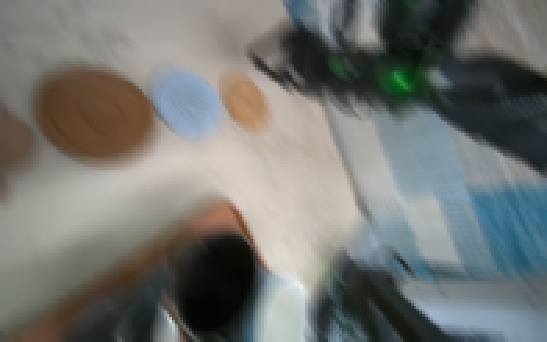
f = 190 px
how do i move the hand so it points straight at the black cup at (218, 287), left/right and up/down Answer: Left by 5.3 centimetres, down by 14.7 centimetres
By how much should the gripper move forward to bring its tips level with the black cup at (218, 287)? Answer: 8.9 centimetres
